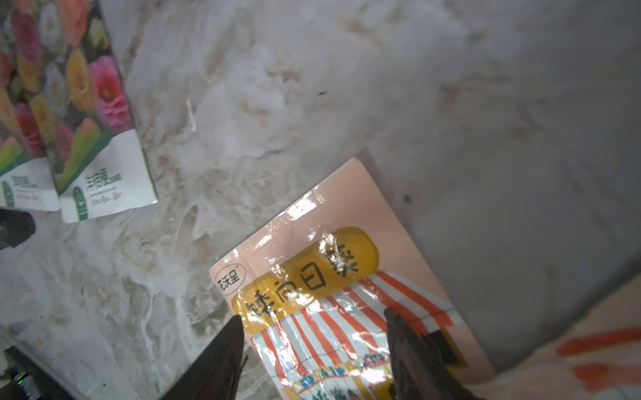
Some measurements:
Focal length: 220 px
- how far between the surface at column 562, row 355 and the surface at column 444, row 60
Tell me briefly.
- About 9.7 centimetres.
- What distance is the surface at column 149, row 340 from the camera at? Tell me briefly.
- About 18.5 centimetres from the camera.
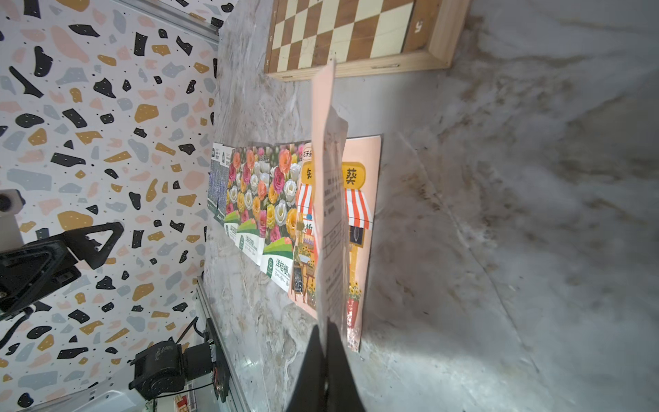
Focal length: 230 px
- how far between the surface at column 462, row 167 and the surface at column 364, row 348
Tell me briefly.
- About 15.1 centimetres.
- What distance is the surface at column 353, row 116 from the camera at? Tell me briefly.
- About 21.0 centimetres from the camera.
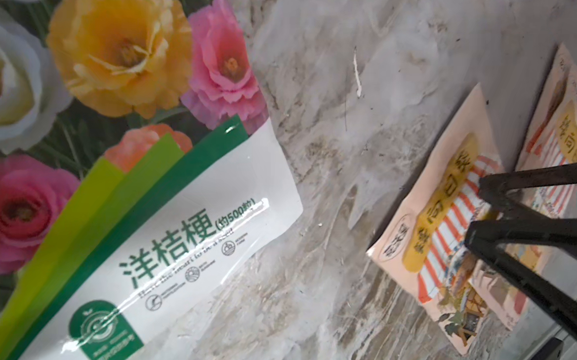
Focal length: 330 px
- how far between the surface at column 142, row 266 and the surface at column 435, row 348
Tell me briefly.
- About 23.6 centimetres.
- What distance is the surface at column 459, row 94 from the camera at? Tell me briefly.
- About 20.4 centimetres from the camera.
